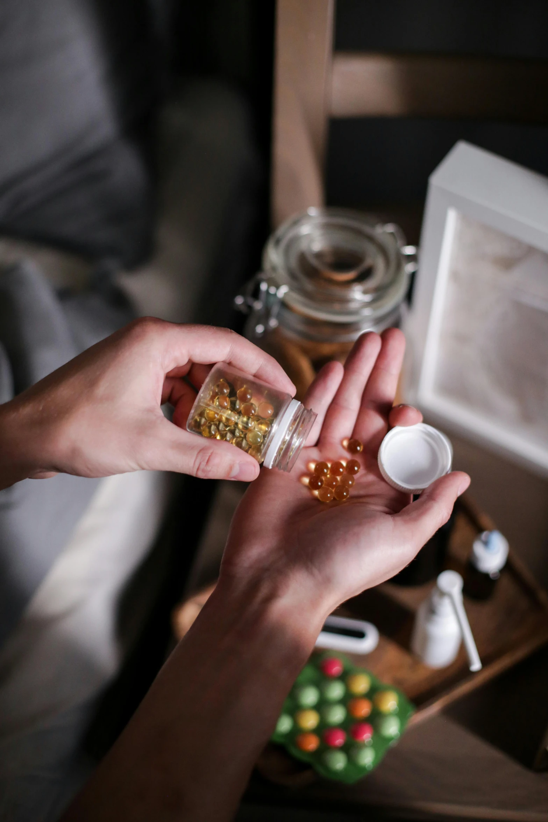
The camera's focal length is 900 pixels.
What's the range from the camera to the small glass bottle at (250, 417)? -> 47.8 cm
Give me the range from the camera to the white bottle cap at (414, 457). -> 51.6 cm
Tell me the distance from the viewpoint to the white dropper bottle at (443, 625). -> 59.4 cm
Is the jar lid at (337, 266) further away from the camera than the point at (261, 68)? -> nope
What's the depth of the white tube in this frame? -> 57.5 cm
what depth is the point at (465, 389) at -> 72.0 cm
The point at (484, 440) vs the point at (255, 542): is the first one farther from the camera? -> yep
